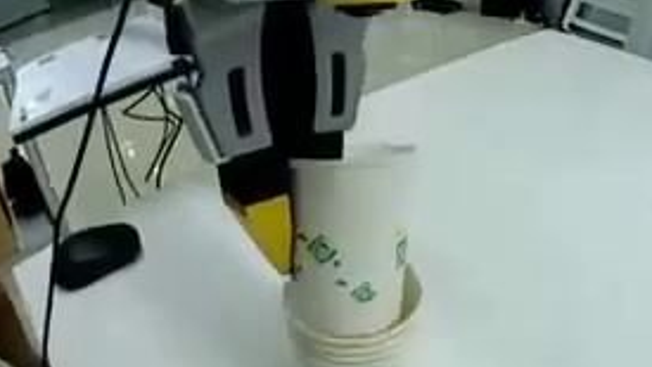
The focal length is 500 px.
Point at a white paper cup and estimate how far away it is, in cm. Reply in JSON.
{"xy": [354, 197], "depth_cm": 20.8}
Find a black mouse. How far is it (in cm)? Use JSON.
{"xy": [96, 252], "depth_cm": 45.6}
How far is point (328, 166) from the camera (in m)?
0.204
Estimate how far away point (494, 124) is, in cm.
64.8
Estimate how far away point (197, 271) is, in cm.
45.4
